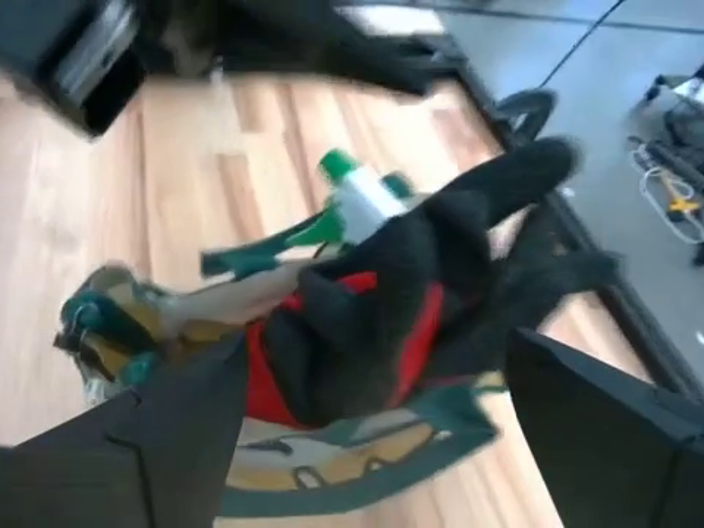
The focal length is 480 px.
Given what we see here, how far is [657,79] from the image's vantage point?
8.236 ft

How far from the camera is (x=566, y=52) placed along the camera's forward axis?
2.674 metres

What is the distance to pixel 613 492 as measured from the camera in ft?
0.241

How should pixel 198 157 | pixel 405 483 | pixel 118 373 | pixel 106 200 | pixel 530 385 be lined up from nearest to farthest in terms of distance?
pixel 530 385 → pixel 118 373 → pixel 405 483 → pixel 106 200 → pixel 198 157

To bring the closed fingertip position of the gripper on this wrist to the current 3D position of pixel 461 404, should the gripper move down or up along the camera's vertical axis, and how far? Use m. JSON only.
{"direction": "down", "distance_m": 0.037}

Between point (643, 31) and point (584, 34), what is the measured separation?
1.712 feet

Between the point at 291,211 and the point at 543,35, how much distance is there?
9.286 feet

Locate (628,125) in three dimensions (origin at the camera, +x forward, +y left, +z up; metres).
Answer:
(2.347, -1.348, 0.677)

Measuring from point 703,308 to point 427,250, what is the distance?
1965 millimetres

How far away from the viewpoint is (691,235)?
6.268 feet

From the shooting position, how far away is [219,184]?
423mm

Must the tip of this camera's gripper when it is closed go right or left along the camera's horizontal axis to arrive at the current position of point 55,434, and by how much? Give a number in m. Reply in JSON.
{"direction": "left", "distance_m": 0.044}

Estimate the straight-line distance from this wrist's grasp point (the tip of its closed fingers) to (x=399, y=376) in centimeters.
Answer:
4.7

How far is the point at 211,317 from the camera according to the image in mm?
200

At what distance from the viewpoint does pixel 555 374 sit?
88mm

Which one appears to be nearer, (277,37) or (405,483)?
(277,37)

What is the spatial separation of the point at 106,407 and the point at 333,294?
0.325 feet

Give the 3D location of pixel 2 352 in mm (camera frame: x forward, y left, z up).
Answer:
(294, 225, -57)

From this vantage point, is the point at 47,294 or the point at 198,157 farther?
the point at 198,157

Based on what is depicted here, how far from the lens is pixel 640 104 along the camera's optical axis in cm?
249.3

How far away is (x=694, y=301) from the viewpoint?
5.593 ft

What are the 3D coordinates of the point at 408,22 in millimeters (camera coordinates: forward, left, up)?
(668, -79, 340)

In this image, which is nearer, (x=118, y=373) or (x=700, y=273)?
(x=118, y=373)

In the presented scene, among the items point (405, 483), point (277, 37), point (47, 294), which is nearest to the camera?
point (277, 37)

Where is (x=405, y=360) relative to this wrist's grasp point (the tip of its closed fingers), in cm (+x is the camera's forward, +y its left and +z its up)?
(4.2, -1.0, -1.2)

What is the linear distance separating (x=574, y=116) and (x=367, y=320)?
2507mm

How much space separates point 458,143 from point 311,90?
178mm
